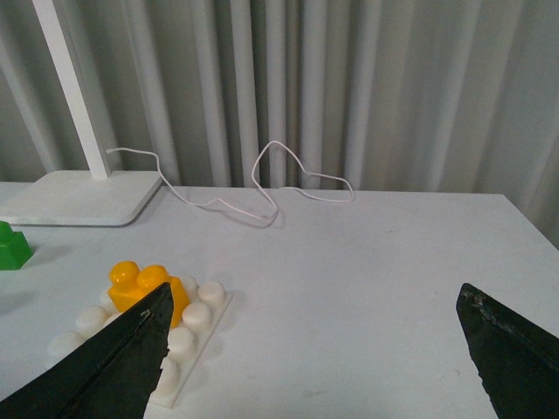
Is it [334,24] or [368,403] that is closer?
[368,403]

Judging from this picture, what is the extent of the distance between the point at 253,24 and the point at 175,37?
0.416 feet

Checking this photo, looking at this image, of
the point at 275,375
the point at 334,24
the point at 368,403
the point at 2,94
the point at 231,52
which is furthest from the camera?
the point at 2,94

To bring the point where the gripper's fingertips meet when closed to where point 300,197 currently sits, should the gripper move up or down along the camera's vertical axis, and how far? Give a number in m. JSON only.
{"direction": "up", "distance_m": 0.048}

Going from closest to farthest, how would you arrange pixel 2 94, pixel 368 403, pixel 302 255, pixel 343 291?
pixel 368 403 < pixel 343 291 < pixel 302 255 < pixel 2 94

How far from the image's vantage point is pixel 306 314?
0.35 metres

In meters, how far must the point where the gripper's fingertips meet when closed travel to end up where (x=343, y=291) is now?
0.29

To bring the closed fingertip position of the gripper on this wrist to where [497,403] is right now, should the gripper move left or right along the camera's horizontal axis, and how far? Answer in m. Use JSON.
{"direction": "right", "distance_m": 0.045}

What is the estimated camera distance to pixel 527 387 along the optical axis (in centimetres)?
7.6

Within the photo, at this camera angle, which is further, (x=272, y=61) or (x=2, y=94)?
(x=2, y=94)

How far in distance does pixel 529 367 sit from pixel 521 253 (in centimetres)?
43.6

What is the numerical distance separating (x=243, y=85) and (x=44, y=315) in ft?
1.29

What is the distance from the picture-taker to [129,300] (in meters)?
0.30

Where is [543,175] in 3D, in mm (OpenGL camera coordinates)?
(419, 60, -546)

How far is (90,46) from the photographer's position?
0.54m

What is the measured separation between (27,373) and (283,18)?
1.644 feet

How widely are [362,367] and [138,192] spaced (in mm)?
421

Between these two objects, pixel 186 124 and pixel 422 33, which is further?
pixel 186 124

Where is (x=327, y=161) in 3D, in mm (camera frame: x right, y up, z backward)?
(82, 90, -604)

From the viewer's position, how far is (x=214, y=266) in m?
0.42

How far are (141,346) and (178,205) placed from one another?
18.97 inches

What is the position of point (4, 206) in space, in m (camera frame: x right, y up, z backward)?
(-0.412, 0.011, -0.515)

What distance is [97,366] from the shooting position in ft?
0.22

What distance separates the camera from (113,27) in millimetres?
536

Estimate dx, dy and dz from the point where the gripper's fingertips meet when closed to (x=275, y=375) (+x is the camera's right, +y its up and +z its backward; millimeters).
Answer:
(-11, -115, -193)

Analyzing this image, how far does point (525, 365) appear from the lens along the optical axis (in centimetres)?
7.6

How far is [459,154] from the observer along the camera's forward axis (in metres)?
0.59
